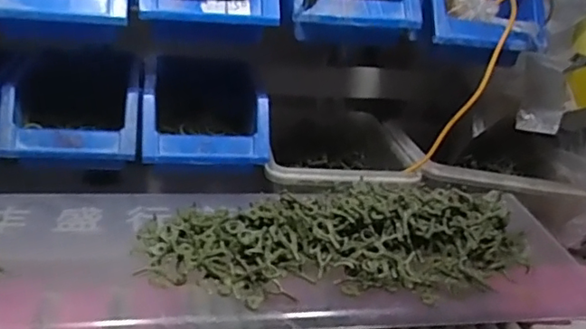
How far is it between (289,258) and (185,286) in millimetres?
83

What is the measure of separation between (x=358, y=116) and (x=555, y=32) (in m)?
0.237

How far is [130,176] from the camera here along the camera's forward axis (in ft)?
2.444

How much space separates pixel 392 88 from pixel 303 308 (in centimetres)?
38.5

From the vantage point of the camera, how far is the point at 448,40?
52.4 cm

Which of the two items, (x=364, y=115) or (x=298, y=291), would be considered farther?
(x=364, y=115)

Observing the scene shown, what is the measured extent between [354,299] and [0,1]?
0.364 metres

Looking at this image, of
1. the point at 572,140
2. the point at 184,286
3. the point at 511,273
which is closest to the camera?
the point at 184,286

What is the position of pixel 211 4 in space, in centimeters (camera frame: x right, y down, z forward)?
(-7.1, -13.8, 48.0)

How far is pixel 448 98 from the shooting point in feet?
2.249

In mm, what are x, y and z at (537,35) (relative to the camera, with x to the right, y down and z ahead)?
(234, -123, 543)

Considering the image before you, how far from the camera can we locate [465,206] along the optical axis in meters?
0.486

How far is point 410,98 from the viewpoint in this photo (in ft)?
2.351

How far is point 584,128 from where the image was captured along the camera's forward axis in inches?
25.88

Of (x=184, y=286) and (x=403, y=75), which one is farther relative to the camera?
(x=403, y=75)

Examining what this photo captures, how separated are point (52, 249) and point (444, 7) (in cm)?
40.5

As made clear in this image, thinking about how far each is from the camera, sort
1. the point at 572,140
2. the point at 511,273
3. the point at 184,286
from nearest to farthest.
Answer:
the point at 184,286
the point at 511,273
the point at 572,140

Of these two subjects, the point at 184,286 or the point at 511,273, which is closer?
the point at 184,286

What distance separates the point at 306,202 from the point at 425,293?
0.116 m

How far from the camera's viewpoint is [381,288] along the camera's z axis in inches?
17.08

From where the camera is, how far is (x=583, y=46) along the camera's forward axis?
0.626 meters

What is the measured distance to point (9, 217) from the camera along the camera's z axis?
1.486 ft

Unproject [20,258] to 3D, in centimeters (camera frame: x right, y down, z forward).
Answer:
(-20.3, 7.0, 41.4)
